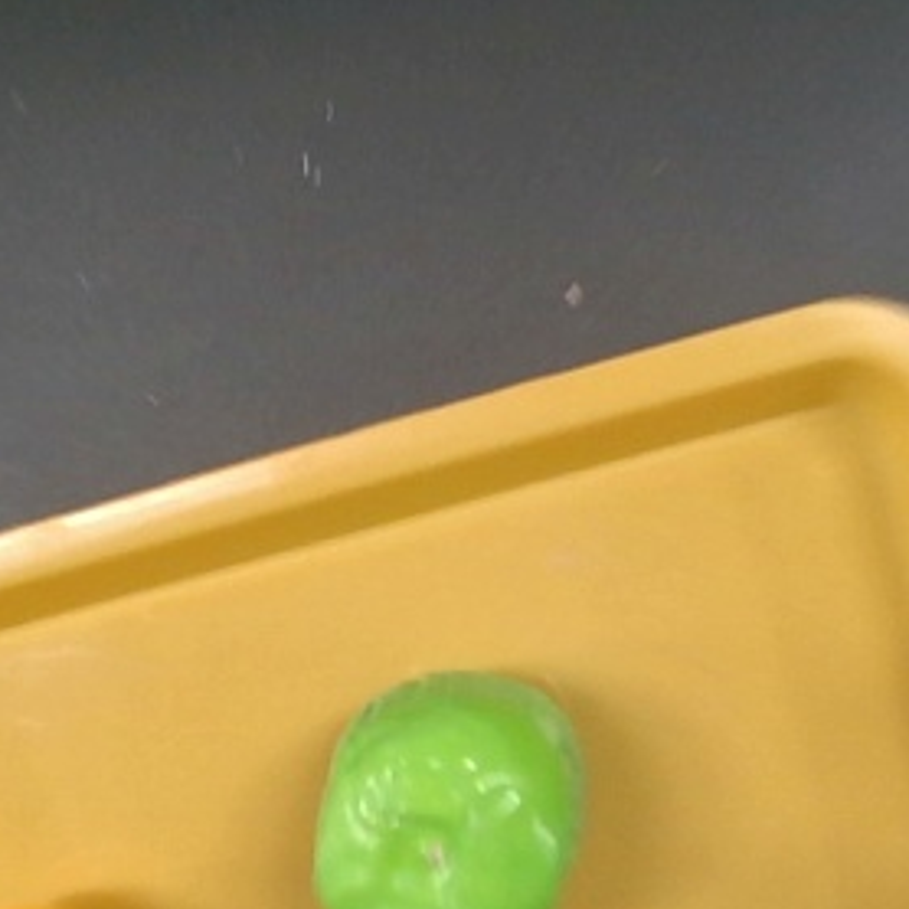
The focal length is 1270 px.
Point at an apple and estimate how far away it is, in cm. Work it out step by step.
Location: (452, 822)
Endpoints: (325, 797), (578, 848)
Span in the image = √((578 − 325)² + (848 − 797)²) = 258 px
Real span ≈ 5.9 cm
Distance = focal length × real span / span in the image = 1270 × 5.9 / 258 = 29.0 cm
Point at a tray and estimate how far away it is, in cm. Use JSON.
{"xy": [377, 485], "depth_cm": 32.2}
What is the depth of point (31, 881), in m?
0.358
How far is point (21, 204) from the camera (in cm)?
34.7
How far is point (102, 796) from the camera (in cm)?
35.5
